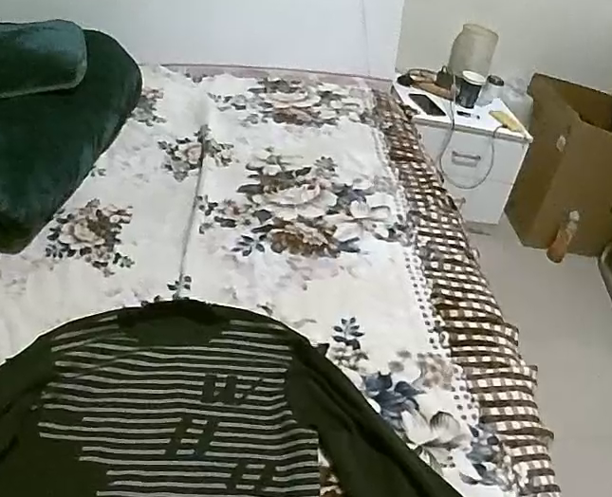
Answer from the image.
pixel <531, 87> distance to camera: 206.6 cm.
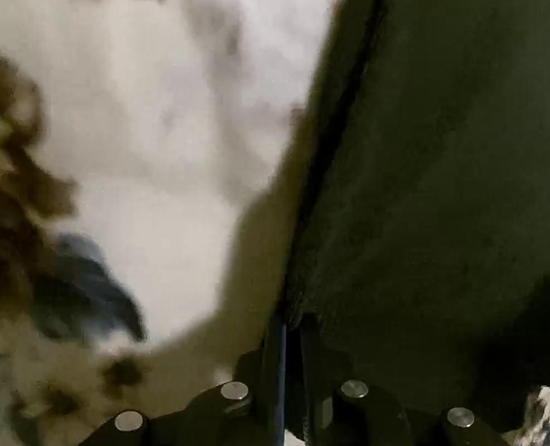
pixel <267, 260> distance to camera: 14.7 cm.
